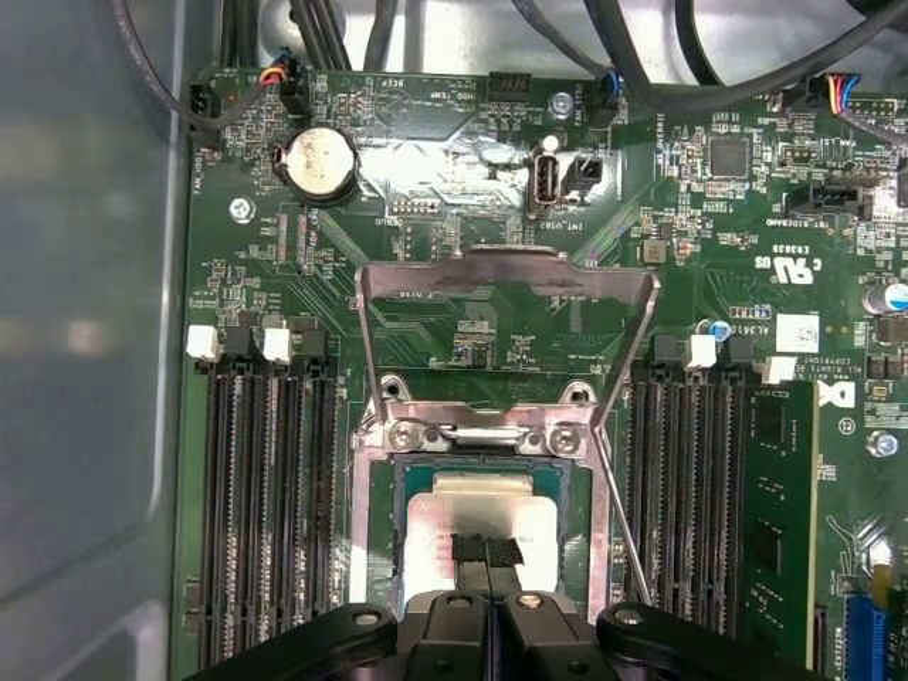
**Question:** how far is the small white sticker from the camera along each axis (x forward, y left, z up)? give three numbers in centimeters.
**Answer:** (17.1, -10.6, 0.4)

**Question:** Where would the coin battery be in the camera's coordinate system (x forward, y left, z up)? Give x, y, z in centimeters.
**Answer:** (16.5, 3.9, 5.5)

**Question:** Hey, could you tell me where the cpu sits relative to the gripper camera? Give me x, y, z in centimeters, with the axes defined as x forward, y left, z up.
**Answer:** (16.1, -1.0, -4.6)

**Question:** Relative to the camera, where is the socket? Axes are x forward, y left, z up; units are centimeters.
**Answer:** (16.7, 2.3, -5.3)

